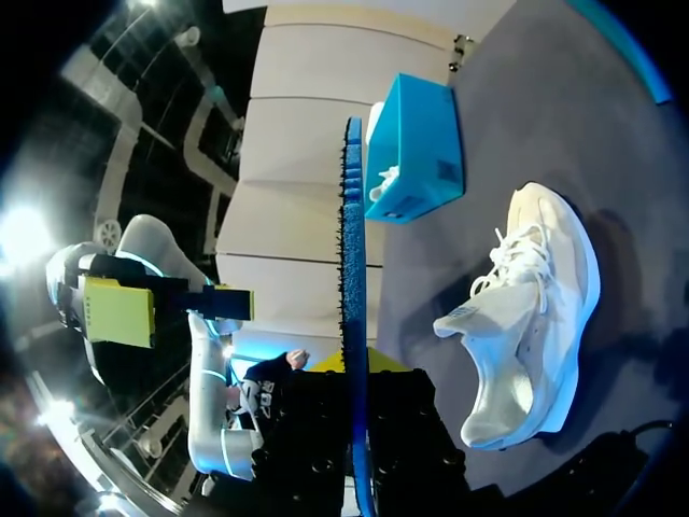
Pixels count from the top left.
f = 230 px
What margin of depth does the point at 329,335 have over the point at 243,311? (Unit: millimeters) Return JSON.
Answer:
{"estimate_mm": 1901}
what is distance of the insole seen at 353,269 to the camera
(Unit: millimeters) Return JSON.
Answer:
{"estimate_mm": 84}
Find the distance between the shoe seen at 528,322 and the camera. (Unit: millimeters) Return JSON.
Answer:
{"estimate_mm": 138}
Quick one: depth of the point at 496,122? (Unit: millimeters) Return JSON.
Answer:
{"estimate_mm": 279}
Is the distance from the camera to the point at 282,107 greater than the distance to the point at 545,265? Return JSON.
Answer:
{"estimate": true}
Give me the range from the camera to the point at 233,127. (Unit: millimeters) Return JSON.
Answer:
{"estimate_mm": 3927}
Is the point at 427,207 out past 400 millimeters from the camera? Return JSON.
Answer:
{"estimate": true}
